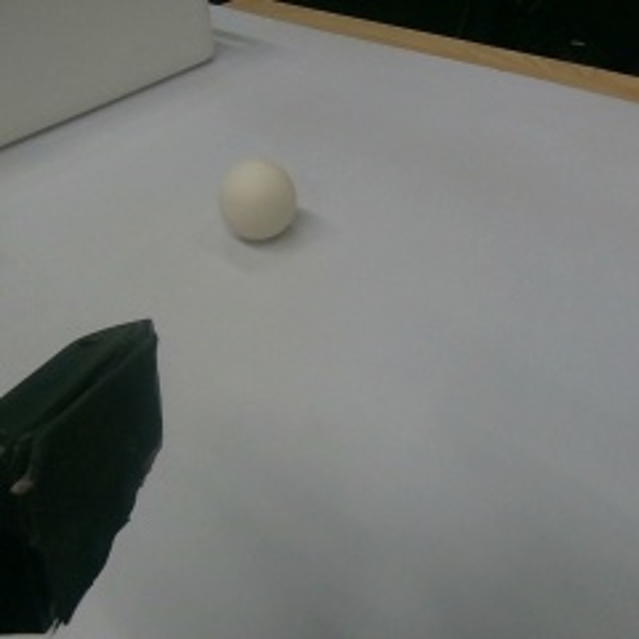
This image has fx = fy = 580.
the small white ball distance from lens = 28.1 centimeters.
the small white ball width estimate = 3.5 centimeters.
